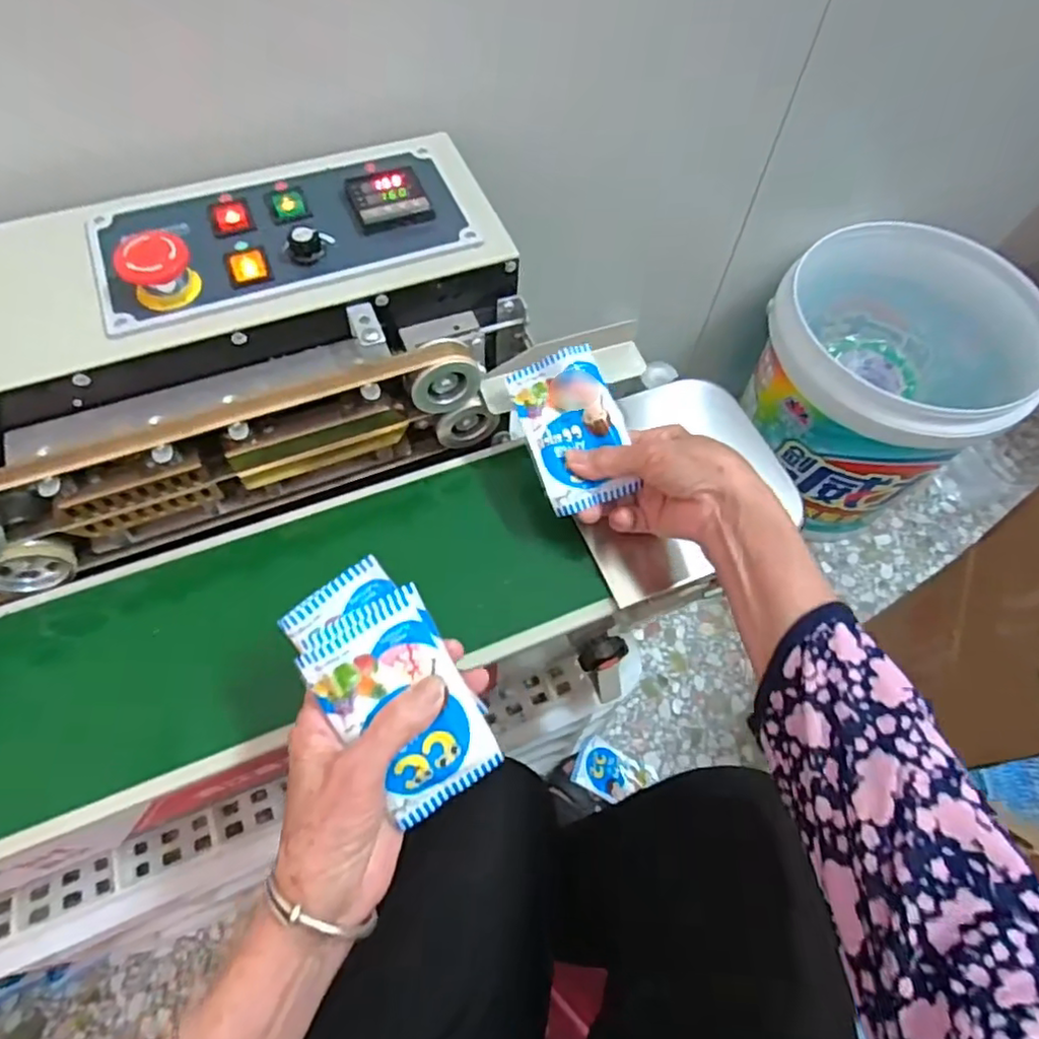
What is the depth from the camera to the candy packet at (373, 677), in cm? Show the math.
Opposite edges: (348, 613), (451, 798)
Physical span across the line of sight ~ 10.8 cm
Span in the image = sqrt((451 - 348)**2 + (798 - 613)**2) = 212 px
Focal length ~ 650 px
Depth = focal length * physical span / span in the image = 650 * 10.8 / 212 = 33.1 cm
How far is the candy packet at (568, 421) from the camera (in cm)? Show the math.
Opposite edges: (542, 359), (607, 504)
Physical span across the line of sight ~ 10.5 cm
Span in the image = sqrt((607 - 542)**2 + (504 - 359)**2) = 159 px
Depth = focal length * physical span / span in the image = 650 * 10.5 / 159 = 42.9 cm
